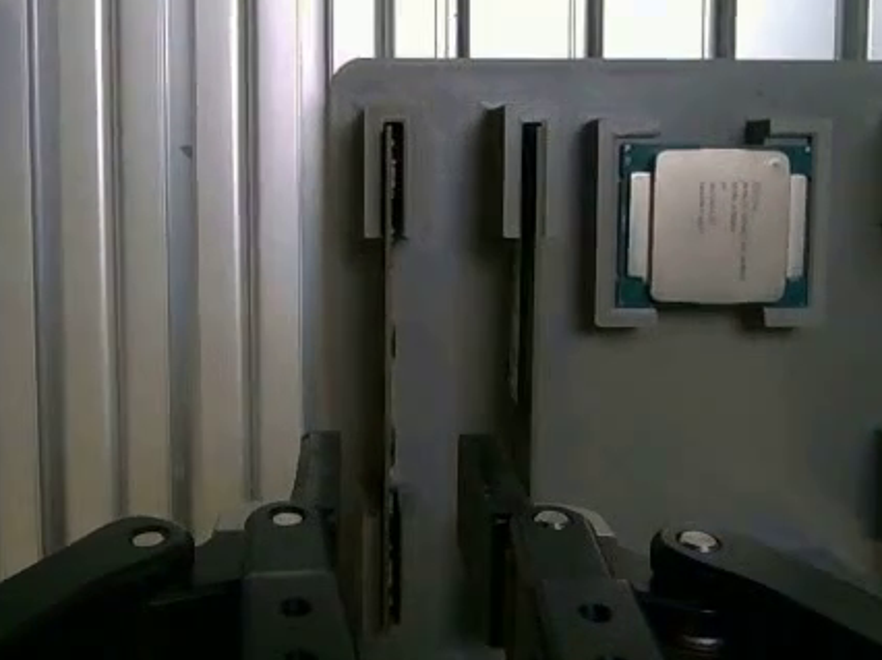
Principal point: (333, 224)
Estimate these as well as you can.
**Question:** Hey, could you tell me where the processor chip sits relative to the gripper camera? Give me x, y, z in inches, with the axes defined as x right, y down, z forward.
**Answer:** (4.1, 0.2, 8.7)

